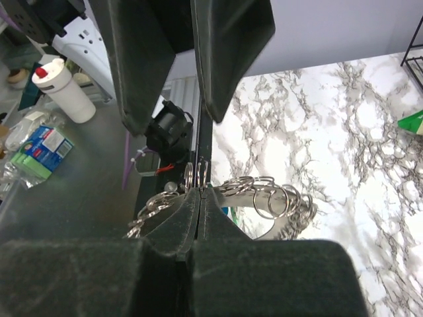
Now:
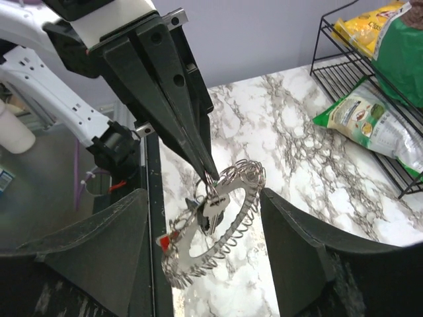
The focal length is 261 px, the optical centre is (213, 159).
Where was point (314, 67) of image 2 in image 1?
[409, 56]
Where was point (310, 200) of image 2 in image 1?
[381, 219]
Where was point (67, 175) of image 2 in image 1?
[119, 150]
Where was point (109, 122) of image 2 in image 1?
[164, 101]
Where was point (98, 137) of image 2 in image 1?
[153, 116]
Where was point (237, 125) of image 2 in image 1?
[301, 118]
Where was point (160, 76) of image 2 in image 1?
moved
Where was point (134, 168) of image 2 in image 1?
[184, 152]
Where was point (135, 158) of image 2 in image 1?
[185, 142]
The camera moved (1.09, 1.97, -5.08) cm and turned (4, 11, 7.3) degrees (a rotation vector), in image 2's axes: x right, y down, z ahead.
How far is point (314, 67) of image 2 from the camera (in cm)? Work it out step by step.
Same point in image 1: (409, 56)
Lens distortion: small
With the camera's turn undone = (409, 56) rotated by (-4, -11, -7.3) degrees = (325, 68)
Parallax in x = 325 - 314 = 11 px
Pixels from centre = 325 - 213 = 112 px
Depth = (focal length * move right - pixels from centre * move ahead) / parallax = (261 * 1.09 - 112 * (-5.08)) / 11 = (284.49 - (-568.96)) / 11 = 853.45 / 11 = 77.6 cm
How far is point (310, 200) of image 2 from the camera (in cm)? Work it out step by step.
Same point in image 1: (381, 219)
Lens distortion: small
With the camera's turn undone = (381, 219) rotated by (-4, -11, -7.3) degrees = (326, 214)
Parallax in x = 326 - 310 = 16 px
Pixels from centre = 326 - 213 = 113 px
Depth = (focal length * move right - pixels from centre * move ahead) / parallax = (261 * 1.09 - 113 * (-5.08)) / 16 = (284.49 - (-574.04)) / 16 = 858.53 / 16 = 53.7 cm
